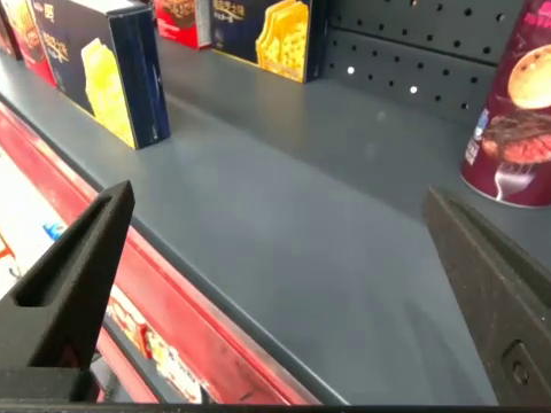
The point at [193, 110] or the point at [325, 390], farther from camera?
Out of the point at [193, 110] and the point at [325, 390], the one further from the camera is the point at [193, 110].
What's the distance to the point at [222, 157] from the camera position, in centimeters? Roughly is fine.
The z-distance from the camera to the point at [222, 157] is 31 centimetres.
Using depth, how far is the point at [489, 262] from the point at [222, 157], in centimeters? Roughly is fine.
The direct distance between the point at [489, 262] and the point at [222, 157] works out to 25 centimetres.
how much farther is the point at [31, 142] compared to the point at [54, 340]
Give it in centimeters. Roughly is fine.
The point at [31, 142] sits deeper in the scene than the point at [54, 340], by 25 centimetres.
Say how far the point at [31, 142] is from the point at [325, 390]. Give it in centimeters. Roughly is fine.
The 3D distance between the point at [31, 142] and the point at [325, 390] comes to 32 centimetres.
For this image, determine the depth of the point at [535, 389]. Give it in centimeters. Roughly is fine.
The point at [535, 389] appears at a camera distance of 8 centimetres.
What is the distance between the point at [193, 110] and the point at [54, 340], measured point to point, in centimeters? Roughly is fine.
The vector from the point at [193, 110] to the point at [54, 340] has a length of 33 centimetres.
